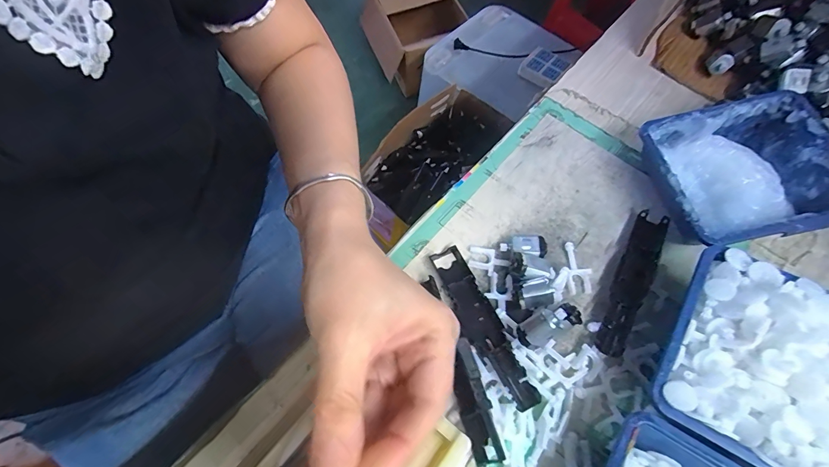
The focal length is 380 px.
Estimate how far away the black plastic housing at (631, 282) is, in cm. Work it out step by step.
Opposite edges: (665, 215), (612, 357)
Real span ≈ 11.1 cm
Span in pixels = sqrt((665 - 612)^2 + (357 - 215)^2) = 152 px
Distance = focal length * real span / span in pixels = 380 * 11.1 / 152 = 27.8 cm
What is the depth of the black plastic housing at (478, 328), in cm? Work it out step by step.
Opposite edges: (439, 252), (527, 409)
Real span ≈ 12.4 cm
Span in pixels = sqrt((527 - 439)^2 + (409 - 252)^2) = 180 px
Distance = focal length * real span / span in pixels = 380 * 12.4 / 180 = 26.2 cm
